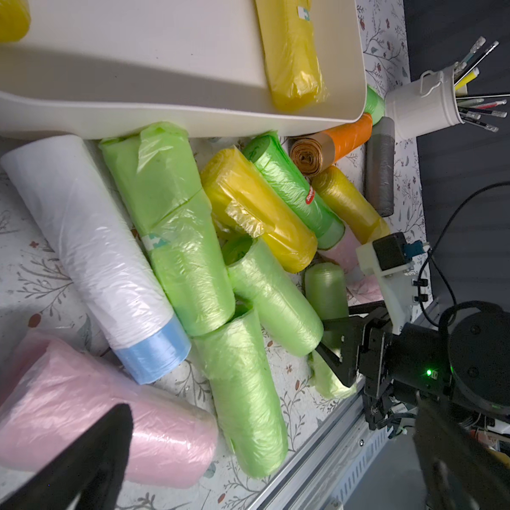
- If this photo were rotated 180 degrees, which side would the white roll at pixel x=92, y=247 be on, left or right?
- Right
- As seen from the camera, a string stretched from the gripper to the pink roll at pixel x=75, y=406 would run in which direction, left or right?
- Left
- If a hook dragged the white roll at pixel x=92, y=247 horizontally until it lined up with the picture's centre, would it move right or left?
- Right
